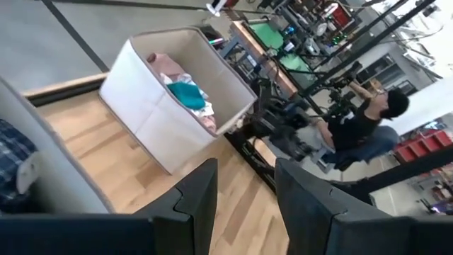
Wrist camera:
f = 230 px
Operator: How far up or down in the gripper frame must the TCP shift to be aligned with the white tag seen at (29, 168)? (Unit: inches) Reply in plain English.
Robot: The gripper's vertical error to the white tag seen at (29, 168), expressed in its own frame, is 3.6 inches down.
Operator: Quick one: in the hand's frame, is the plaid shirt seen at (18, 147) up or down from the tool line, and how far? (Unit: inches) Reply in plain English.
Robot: The up/down offset of the plaid shirt seen at (18, 147) from the tool axis, in the gripper's own frame, is 2.5 inches down.
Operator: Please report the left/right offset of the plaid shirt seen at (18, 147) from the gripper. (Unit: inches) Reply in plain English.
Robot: The left/right displacement of the plaid shirt seen at (18, 147) relative to the tool tip is 10.8 inches left.
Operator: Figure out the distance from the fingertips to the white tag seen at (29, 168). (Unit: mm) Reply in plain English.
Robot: The Euclidean distance from the gripper fingertips to the white tag seen at (29, 168) is 325 millimetres.
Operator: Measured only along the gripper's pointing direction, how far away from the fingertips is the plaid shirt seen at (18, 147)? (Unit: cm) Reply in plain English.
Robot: The axial distance from the jaws to the plaid shirt seen at (18, 147) is 16.1 centimetres.
